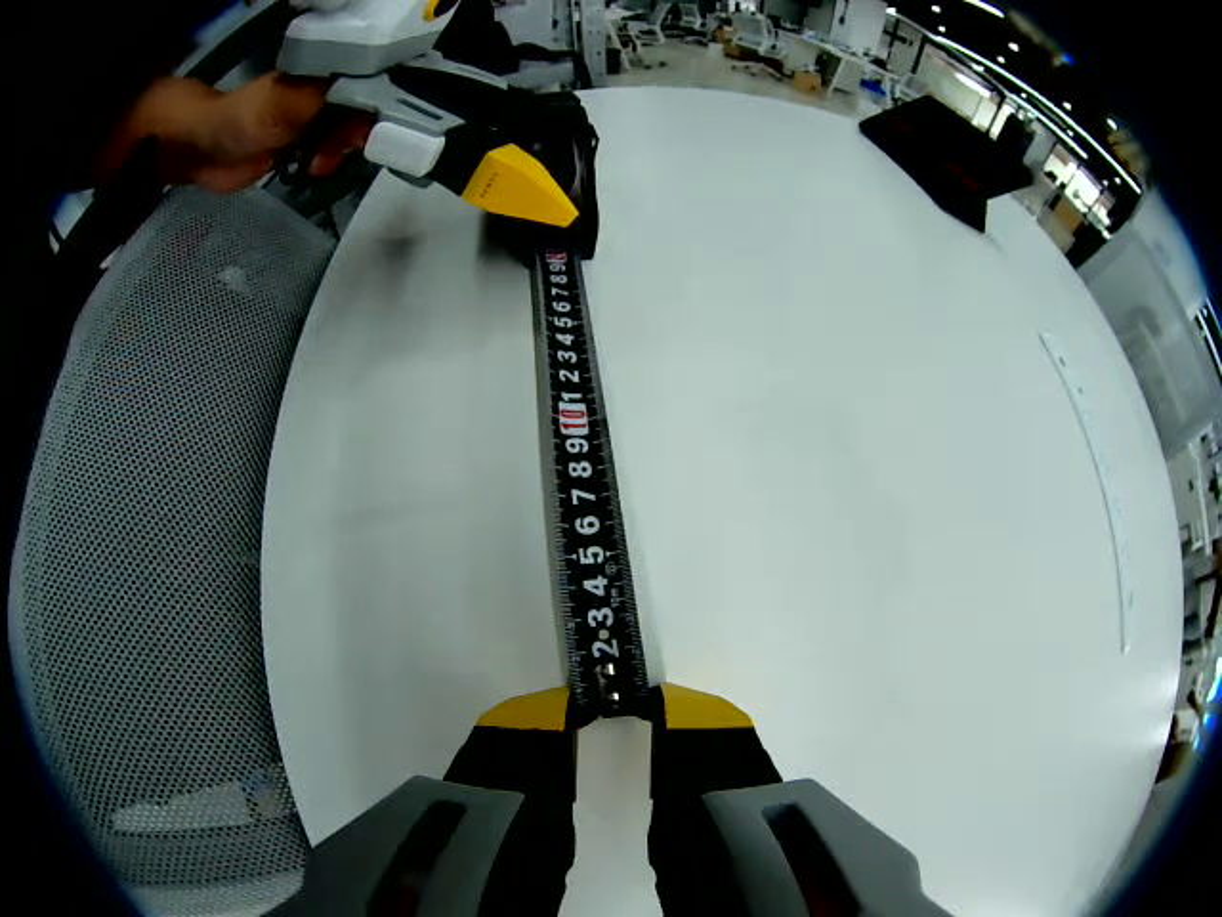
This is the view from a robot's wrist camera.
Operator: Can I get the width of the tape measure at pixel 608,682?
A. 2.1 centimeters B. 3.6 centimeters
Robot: A. 2.1 centimeters
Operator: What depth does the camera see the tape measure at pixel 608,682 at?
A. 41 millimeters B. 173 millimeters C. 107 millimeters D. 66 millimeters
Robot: C. 107 millimeters
